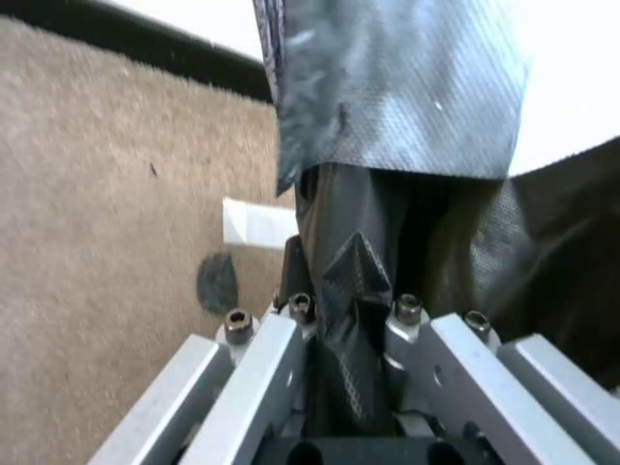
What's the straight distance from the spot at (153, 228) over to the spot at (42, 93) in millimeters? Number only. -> 182
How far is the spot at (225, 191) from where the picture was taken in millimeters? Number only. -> 426
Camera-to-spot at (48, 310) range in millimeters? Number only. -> 296
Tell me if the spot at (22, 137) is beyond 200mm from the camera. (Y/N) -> Y.
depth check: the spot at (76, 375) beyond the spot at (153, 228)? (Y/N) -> N.
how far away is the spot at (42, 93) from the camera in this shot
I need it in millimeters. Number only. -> 372
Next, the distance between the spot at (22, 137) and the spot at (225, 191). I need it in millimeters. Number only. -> 222
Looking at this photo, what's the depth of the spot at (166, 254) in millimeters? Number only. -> 359
